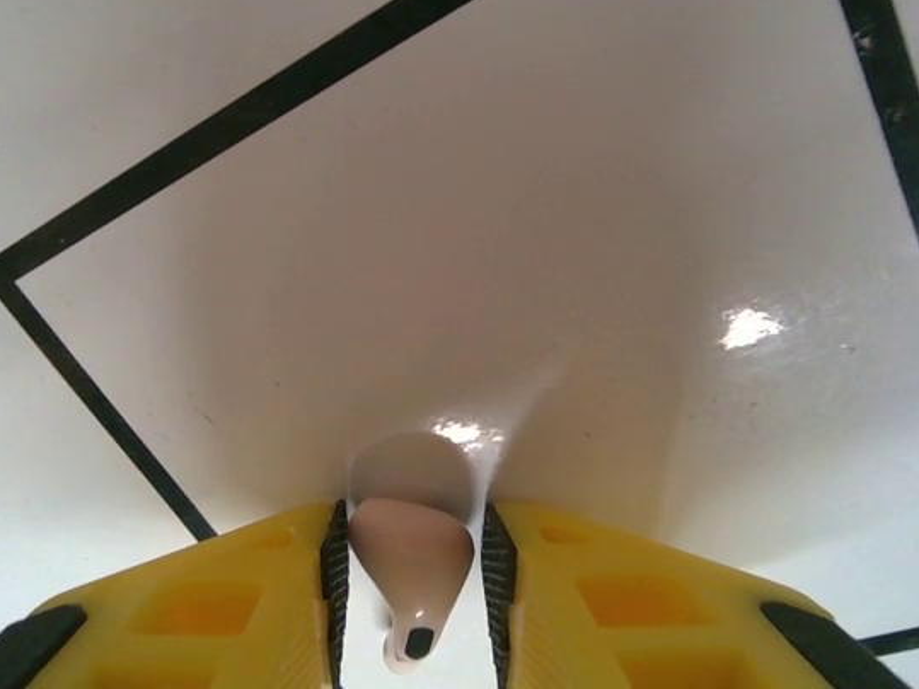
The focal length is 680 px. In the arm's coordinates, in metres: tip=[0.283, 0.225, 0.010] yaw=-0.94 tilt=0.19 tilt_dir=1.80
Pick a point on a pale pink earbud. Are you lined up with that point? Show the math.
Pale pink earbud: at (406, 567)
Going straight down, the gripper lands at: (416, 535)
Error right in the picture ≈ -0.001 m
Error up in the picture ≈ -0.001 m
Picture right, in the arm's axes = (cos(yaw), sin(yaw)) = (cos(-0.94), sin(-0.94)) = (0.590, -0.808)
Picture up, in the arm's axes = (-sin(yaw), cos(yaw)) = (0.808, 0.590)
Move = error right × picture right + error up × picture up = -0.001 × (0.590, -0.808) + (-0.001) × (0.808, 0.590) = (-0.001, 0.000) m
Goal = tip + move = (0.283, 0.225) + (-0.001, 0.000) = (0.282, 0.225) m
Length of the move = √((-0.001)² + 0.000²) = 0.001 m
Lined up (within 0.02 m)? 0.001 < 0.02, so yes
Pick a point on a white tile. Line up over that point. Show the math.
White tile: at (369, 127)
Going straight down, the gripper lands at: (416, 535)
Error right in the picture ≈ -0.004 m
Error up in the picture ≈ 0.056 m
Picture right, in the arm's axes = (cos(yaw), sin(yaw)) = (cos(-0.94), sin(-0.94)) = (0.590, -0.808)
Picture up, in the arm's axes = (-sin(yaw), cos(yaw)) = (0.808, 0.590)
Move = error right × picture right + error up × picture up = -0.004 × (0.590, -0.808) + 0.056 × (0.808, 0.590) = (0.043, 0.036) m
Goal = tip + move = (0.283, 0.225) + (0.043, 0.036) = (0.326, 0.261) m
Length of the move = √(0.043² + 0.036²) = 0.056 m
Lined up before moving (within 0.02 m)? 0.056 ≥ 0.02, so no
